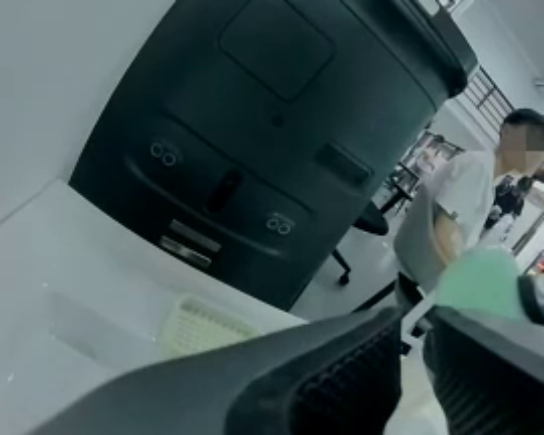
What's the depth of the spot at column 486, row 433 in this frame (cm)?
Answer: 7.0
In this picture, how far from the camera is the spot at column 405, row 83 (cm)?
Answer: 46.5
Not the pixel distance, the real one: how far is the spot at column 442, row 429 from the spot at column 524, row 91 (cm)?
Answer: 654.2
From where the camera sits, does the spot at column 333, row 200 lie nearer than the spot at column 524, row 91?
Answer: yep
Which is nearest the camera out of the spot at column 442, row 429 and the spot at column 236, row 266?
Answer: spot at column 442, row 429
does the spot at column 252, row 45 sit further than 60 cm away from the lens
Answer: nope
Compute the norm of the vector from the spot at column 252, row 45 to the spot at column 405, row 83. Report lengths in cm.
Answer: 26.7
